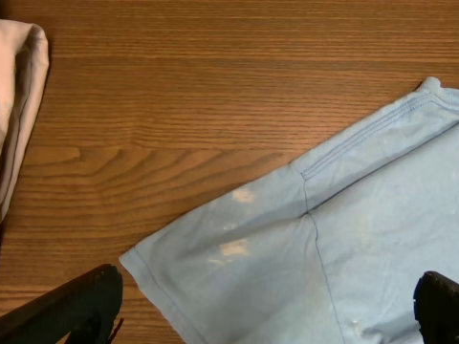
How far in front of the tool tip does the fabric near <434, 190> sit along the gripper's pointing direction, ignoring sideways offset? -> 183 mm.
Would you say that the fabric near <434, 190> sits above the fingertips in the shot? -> Yes.
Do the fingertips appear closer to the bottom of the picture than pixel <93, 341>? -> No.
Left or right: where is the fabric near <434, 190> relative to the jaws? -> Right.
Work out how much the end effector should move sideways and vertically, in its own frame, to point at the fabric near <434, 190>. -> 154 mm right, 70 mm down.
